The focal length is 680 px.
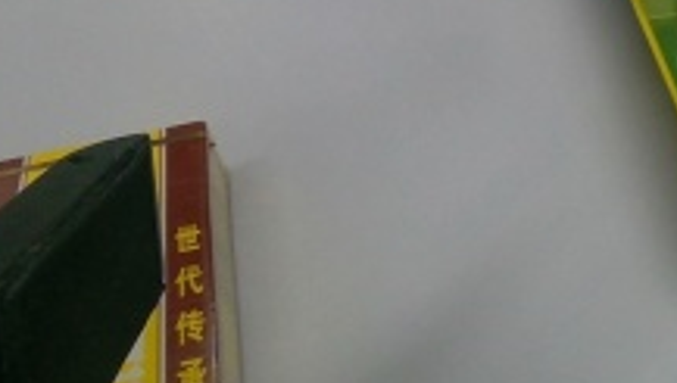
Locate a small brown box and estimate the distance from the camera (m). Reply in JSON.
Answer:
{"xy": [157, 378], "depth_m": 0.141}

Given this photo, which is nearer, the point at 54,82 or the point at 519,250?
the point at 519,250

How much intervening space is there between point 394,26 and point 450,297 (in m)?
0.098

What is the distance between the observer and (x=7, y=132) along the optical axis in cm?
21.6

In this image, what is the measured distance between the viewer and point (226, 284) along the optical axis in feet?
0.542

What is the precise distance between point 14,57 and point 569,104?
0.185m

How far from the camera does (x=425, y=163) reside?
19.0 centimetres

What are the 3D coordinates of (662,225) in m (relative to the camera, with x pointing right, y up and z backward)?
(0.083, -0.009, -0.171)

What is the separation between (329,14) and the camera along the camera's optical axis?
22.9 centimetres

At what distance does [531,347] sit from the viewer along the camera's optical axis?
0.159 meters

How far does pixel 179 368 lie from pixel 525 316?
0.261 ft

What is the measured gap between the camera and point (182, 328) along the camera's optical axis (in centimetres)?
14.7

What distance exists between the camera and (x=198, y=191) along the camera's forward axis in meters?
0.166

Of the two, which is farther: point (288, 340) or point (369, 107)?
point (369, 107)

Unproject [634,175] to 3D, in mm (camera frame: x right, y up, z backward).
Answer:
(80, 4, -179)

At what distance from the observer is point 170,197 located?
0.166m

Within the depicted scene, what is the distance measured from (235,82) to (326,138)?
39 mm

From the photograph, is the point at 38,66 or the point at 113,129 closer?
the point at 113,129
